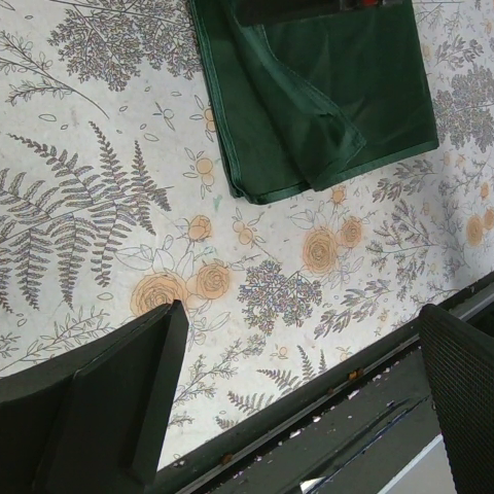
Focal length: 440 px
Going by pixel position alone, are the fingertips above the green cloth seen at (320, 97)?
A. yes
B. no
B. no
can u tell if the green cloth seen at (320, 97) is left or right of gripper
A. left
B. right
B. right
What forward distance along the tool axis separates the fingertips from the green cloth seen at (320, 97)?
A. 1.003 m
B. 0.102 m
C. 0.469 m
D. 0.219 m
D. 0.219 m
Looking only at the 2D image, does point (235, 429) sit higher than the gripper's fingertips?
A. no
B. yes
A. no
